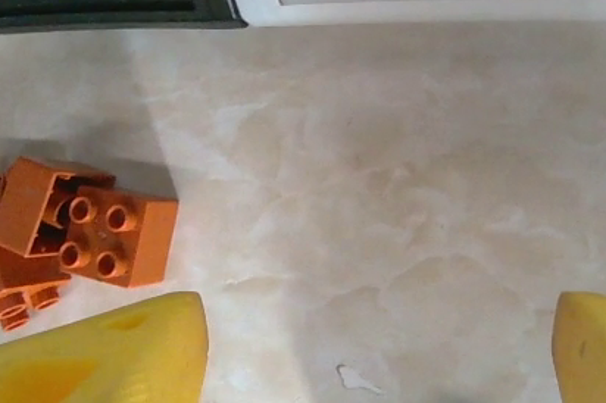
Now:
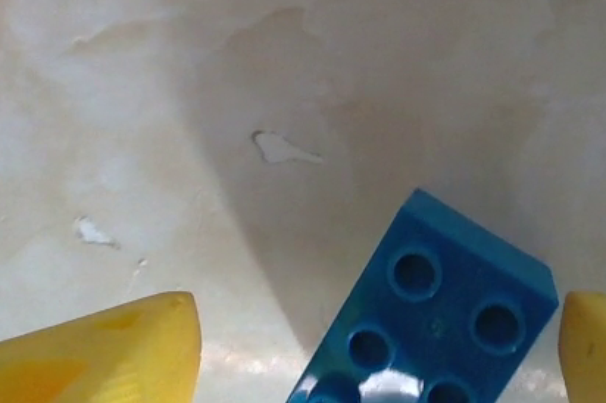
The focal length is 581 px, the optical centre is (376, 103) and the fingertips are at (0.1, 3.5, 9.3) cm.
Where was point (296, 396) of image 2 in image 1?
out of view
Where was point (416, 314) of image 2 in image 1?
out of view
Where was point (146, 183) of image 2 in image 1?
[261, 388]
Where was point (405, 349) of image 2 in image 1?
out of view
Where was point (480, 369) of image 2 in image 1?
out of view
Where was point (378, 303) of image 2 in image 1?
out of view
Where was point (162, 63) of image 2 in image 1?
[284, 308]
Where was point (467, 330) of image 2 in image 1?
out of view
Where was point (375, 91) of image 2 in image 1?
[421, 351]
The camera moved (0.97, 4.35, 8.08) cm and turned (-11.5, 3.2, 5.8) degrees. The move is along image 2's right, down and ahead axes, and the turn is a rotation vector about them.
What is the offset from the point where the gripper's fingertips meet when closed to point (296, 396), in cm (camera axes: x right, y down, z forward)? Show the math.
In image 1: out of view, so can't triangulate
Depth ≈ 10.6 cm
Right of the camera = (x - centre x) × depth / focal length = (296 - 376) × 10.6 / 581 = -1.5 cm
Down from the camera = (y - centre y) × depth / focal length = (396 - 103) × 10.6 / 581 = 5.3 cm
Offset = (right, down, depth) - fingertips = (-1.5, 5.3, 10.6) - (0.1, 3.5, 9.3) = (-1.6, 1.8, 1.3) cm
Is that point where the fingertips would close? no
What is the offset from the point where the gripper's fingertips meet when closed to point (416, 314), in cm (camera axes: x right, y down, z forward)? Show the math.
In image 1: out of view, so can't triangulate
Depth ≈ 10.1 cm
Right of the camera = (x - centre x) × depth / focal length = (416 - 376) × 10.1 / 581 = 0.7 cm
Down from the camera = (y - centre y) × depth / focal length = (314 - 103) × 10.1 / 581 = 3.7 cm
Offset = (right, down, depth) - fingertips = (0.7, 3.7, 10.1) - (0.1, 3.5, 9.3) = (0.6, 0.2, 0.8) cm
Is that point where the fingertips would close? maybe
